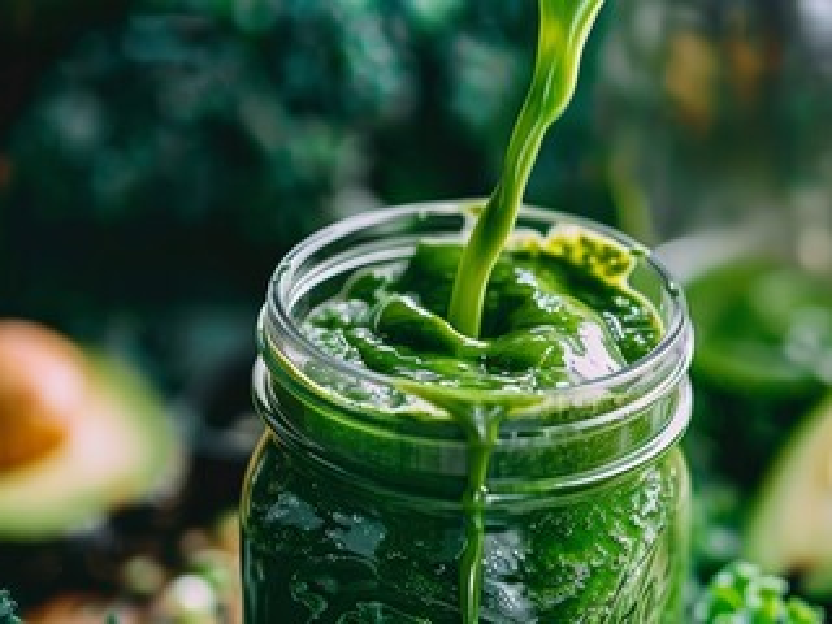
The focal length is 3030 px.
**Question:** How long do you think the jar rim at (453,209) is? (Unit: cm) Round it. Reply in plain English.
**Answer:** At full length, the jar rim at (453,209) measures close to 7 cm.

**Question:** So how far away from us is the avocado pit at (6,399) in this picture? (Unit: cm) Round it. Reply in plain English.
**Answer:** Looking through the camera, the avocado pit at (6,399) is about 68 cm away.

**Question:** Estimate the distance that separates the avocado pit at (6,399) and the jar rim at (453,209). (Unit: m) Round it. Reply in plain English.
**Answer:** The 3D distance between the avocado pit at (6,399) and the jar rim at (453,209) comes to 0.16 m.

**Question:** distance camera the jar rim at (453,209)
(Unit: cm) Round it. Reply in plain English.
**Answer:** From the lens, the jar rim at (453,209) is about 57 cm away.

